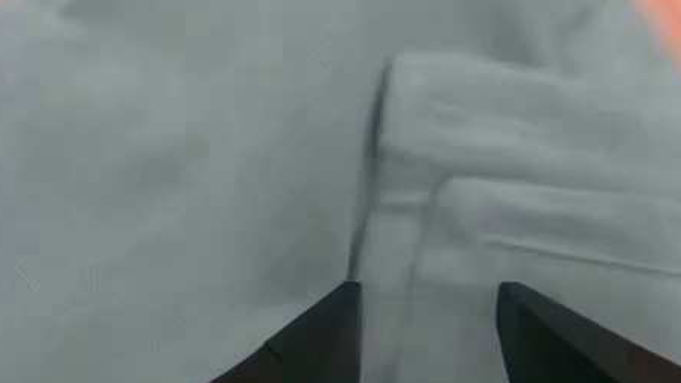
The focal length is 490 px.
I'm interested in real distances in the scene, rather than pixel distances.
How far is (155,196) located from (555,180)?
8.9 centimetres

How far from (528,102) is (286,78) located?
57mm

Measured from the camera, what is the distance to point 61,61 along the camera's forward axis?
10.8cm

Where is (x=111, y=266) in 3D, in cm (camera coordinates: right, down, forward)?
(-4.5, 1.5, 10.1)

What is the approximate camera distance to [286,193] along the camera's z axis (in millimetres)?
107

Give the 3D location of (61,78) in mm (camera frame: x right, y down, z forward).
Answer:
(-57, -23, 108)

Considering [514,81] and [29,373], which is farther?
[514,81]

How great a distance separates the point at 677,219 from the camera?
114mm

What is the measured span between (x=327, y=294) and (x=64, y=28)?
0.079m

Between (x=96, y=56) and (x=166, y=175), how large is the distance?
3.0cm

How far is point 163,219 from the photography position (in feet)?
0.342

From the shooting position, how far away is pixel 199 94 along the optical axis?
4.37 inches

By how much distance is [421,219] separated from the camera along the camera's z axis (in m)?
0.109

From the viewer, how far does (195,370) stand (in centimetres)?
10.1

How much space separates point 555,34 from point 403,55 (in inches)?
1.56

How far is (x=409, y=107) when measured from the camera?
11.3 centimetres

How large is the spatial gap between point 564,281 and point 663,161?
0.041 meters

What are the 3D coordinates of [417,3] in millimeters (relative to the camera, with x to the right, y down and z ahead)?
(19, -46, 123)

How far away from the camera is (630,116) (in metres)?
0.118
